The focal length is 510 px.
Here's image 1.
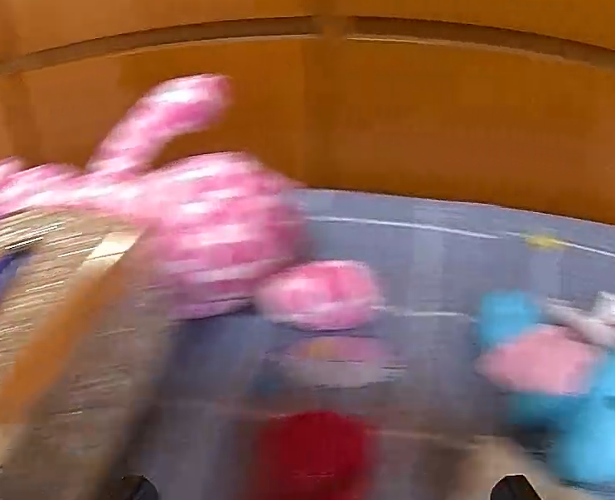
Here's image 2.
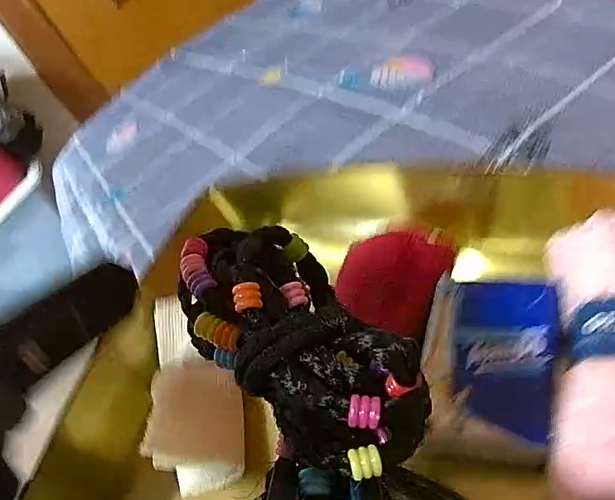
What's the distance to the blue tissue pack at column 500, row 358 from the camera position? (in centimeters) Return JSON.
{"answer_cm": 17.1}
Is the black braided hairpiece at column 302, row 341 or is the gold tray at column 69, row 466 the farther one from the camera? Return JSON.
{"answer": "gold tray"}
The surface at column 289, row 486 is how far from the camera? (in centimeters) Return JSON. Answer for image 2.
{"answer_cm": 9.7}
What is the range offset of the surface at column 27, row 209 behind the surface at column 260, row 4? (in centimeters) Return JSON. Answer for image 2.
{"answer_cm": 50.6}
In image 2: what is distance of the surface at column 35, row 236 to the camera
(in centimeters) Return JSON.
{"answer_cm": 133.0}
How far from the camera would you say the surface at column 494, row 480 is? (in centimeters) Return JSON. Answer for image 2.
{"answer_cm": 16.8}
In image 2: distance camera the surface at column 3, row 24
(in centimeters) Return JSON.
{"answer_cm": 132.9}
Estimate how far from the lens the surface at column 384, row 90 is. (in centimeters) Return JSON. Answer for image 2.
{"answer_cm": 40.5}
